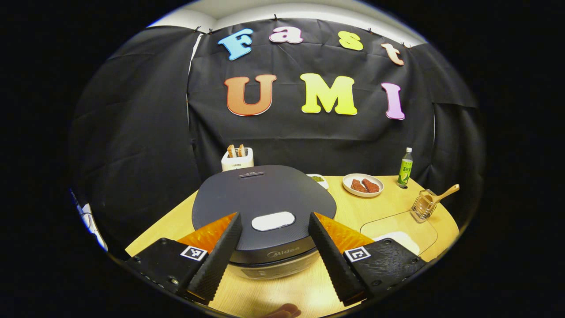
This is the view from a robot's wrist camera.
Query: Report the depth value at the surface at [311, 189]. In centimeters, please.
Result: approximately 21.2 centimeters
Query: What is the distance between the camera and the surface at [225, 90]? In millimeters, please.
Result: approximately 727 millimeters
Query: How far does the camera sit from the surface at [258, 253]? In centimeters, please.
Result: approximately 11.5 centimeters
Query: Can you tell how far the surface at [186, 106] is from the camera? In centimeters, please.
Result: approximately 69.7 centimeters
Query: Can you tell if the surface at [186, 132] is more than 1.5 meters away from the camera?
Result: no
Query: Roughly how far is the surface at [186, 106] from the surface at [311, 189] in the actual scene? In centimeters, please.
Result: approximately 94.1 centimeters
